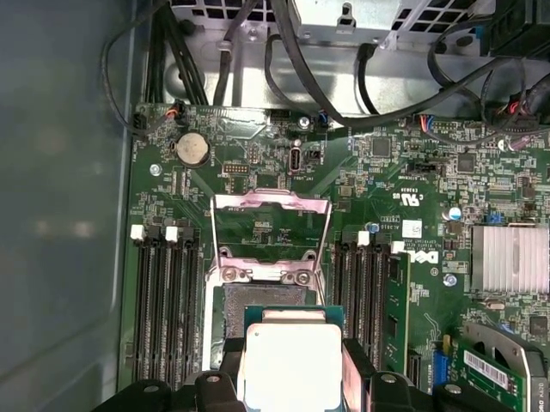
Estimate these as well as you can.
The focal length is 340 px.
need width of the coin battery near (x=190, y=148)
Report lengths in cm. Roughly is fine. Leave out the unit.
2
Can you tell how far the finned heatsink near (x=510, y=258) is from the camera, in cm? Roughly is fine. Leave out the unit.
21
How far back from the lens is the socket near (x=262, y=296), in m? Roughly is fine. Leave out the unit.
0.21
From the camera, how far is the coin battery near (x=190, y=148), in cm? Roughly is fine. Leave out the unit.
22
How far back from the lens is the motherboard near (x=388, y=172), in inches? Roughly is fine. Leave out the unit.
9
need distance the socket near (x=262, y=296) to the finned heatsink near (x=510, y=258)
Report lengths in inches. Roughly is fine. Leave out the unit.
6
